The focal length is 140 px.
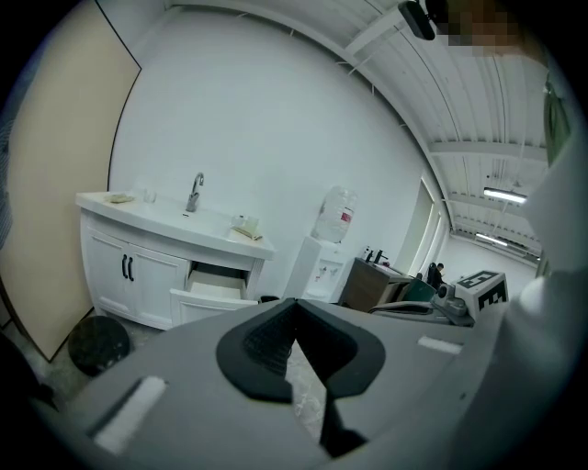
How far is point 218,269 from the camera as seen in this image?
2.242 ft

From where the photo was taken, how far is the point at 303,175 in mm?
1066

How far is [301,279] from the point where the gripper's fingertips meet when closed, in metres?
1.022

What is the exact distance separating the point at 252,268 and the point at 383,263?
6.041 feet

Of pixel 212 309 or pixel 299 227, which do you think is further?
pixel 299 227

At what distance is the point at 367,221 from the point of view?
4.807ft

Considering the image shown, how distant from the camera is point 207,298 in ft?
1.208

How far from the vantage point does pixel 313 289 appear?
1048 mm

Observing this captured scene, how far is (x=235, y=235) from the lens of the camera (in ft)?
2.310

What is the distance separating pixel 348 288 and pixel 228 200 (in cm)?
156.9

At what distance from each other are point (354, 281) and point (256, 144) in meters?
1.664

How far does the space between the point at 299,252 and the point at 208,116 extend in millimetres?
1289

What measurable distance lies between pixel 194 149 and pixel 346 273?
1.847 metres

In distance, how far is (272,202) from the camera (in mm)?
1030

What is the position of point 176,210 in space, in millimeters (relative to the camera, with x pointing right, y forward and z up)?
(-730, 709, 147)

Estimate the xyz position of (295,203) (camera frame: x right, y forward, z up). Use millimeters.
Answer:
(11, 1098, 248)

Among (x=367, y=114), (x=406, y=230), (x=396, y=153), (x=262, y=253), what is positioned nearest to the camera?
(x=262, y=253)

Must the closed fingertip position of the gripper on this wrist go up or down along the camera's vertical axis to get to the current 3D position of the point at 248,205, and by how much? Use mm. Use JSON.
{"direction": "up", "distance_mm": 265}

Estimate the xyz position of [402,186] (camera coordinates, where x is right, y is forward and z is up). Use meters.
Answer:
(1.542, 1.617, 0.673)

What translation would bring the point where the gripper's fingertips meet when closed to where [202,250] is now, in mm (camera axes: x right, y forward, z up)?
(-388, 405, -13)

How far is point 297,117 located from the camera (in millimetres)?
921

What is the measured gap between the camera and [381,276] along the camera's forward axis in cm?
122.8

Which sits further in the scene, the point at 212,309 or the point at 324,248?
the point at 324,248

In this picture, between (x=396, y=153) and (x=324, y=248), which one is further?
(x=396, y=153)

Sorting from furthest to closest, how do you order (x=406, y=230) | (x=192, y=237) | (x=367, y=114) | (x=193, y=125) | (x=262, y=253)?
(x=406, y=230), (x=367, y=114), (x=193, y=125), (x=262, y=253), (x=192, y=237)

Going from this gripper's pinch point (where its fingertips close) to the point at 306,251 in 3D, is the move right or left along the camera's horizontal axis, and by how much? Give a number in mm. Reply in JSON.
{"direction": "right", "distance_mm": 92}

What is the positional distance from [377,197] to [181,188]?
6.089 ft
